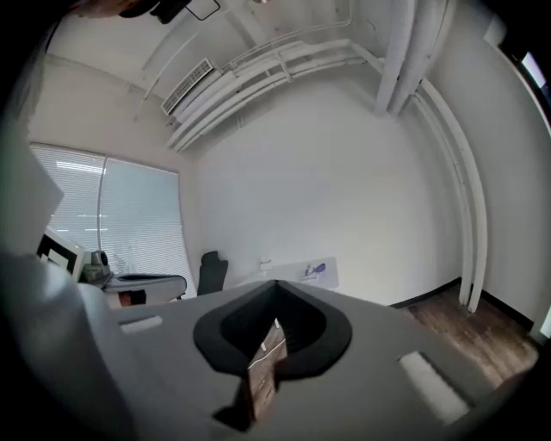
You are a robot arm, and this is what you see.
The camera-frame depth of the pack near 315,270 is 0.83 meters.
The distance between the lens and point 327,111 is 1.14 meters.
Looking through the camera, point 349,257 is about 1.06 meters away.
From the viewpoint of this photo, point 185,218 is 1.63 meters away.
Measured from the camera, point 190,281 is 1.48 meters away.
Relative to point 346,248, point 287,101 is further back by 0.23 meters.
